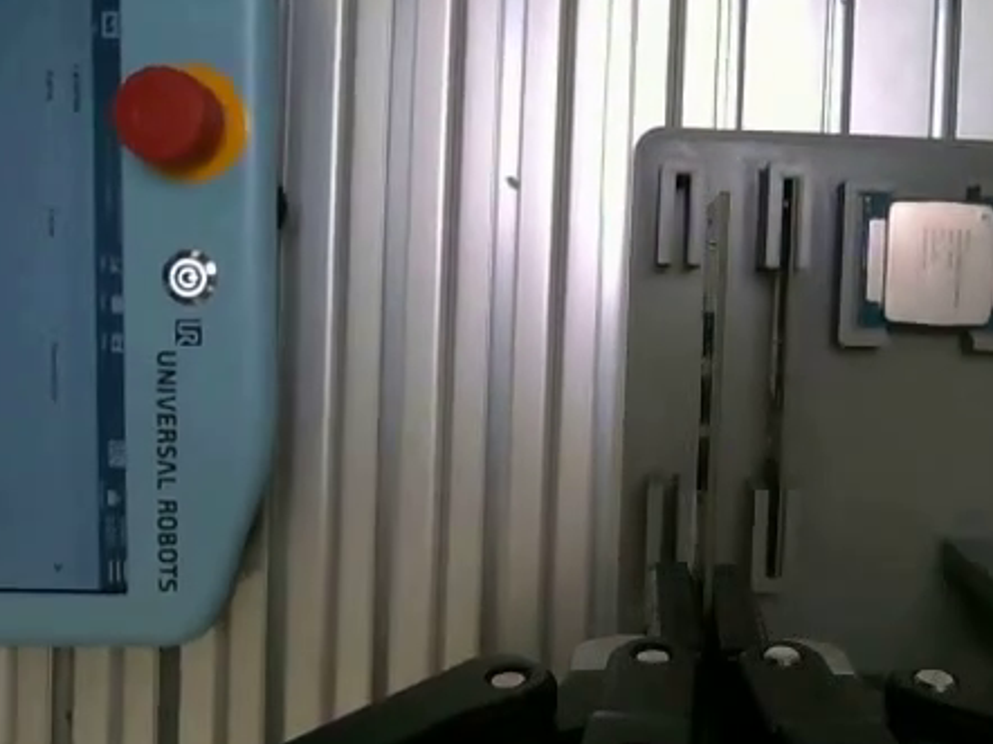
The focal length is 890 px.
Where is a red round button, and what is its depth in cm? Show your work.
Pixel: (167, 113)
Edges: (134, 151), (201, 85)
Size in pixels = √((201 - 134)² + (151 - 85)²) = 94 px
Actual size ≈ 2.8 cm
Depth = focal length · actual size / size in pixels = 890 · 2.8 / 94 = 26.5 cm
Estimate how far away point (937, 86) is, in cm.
32.6
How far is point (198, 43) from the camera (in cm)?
27.7
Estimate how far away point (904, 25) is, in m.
0.322
